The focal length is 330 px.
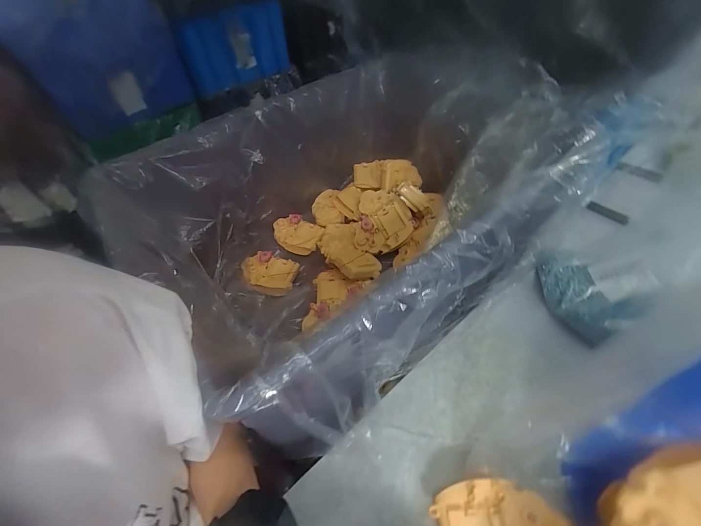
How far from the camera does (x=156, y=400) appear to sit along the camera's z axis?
0.600 ft

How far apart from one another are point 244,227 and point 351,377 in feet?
1.325

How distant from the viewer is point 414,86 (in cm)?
59.1

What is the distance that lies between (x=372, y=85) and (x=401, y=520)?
0.645 metres

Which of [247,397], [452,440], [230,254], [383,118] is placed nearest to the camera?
[247,397]

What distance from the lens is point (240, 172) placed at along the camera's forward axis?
534mm

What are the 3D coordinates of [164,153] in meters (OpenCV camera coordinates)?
(-0.267, -0.157, 0.475)

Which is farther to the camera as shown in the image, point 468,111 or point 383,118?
point 383,118

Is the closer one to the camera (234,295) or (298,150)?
(234,295)

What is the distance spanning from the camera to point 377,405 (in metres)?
0.344

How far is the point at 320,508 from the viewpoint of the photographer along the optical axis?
0.958 feet

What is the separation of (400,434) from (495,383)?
0.117m

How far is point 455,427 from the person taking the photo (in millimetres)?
328

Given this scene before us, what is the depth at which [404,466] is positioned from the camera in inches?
12.18

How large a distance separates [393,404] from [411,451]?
4.7 cm

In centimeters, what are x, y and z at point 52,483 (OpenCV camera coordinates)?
(-13.0, 9.6, 14.4)

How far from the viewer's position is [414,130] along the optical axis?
2.105 feet

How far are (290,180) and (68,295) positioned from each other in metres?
0.518

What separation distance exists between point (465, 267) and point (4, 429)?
0.301 metres

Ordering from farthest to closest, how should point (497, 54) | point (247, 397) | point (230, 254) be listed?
1. point (230, 254)
2. point (497, 54)
3. point (247, 397)

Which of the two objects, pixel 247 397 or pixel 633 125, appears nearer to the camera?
pixel 247 397

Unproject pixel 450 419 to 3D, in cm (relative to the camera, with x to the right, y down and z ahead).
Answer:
(10.2, 15.9, 33.4)

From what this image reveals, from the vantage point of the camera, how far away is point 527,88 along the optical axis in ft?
1.536
